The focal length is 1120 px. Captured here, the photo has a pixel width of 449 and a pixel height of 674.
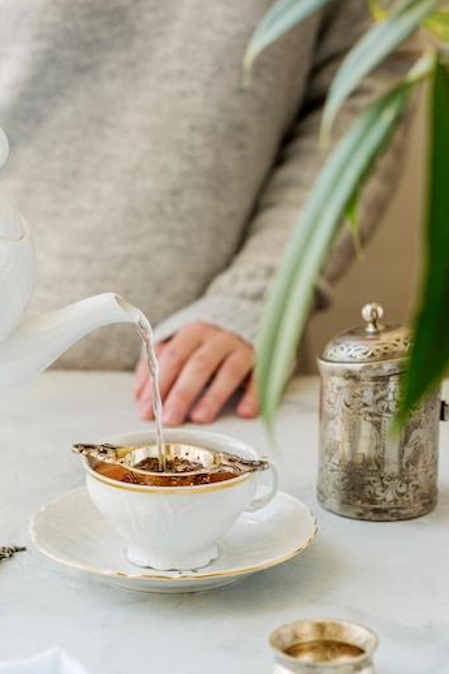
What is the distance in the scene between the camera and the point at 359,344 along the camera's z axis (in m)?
0.89

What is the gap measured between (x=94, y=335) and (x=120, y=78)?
0.35 m

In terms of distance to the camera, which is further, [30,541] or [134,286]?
[134,286]

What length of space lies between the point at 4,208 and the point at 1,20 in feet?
2.70

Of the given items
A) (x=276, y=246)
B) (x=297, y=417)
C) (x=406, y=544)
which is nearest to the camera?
(x=406, y=544)

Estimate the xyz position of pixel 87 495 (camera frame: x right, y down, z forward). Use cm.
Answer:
(-11, 13, 91)

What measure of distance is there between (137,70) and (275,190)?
0.85 ft

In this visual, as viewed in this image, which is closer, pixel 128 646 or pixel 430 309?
pixel 430 309

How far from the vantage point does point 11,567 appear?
808mm

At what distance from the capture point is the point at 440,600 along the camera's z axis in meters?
0.76

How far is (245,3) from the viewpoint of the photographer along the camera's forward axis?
1519 millimetres

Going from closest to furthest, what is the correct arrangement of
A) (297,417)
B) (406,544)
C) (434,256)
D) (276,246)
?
1. (434,256)
2. (406,544)
3. (297,417)
4. (276,246)

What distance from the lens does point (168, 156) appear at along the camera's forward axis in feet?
5.05

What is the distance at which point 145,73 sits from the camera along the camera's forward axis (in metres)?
1.53

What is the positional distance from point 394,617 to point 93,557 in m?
0.22

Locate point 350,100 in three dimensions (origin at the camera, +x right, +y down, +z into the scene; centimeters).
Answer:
(18, -34, 159)

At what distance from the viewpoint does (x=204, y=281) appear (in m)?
1.59

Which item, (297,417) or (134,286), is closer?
(297,417)

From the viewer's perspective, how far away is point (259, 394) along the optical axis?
1.53 ft

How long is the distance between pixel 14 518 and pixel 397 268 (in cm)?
135

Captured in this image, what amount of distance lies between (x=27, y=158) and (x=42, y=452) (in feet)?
1.98

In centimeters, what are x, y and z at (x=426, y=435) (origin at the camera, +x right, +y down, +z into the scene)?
(16, 8, 90)

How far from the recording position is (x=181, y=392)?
1241 millimetres
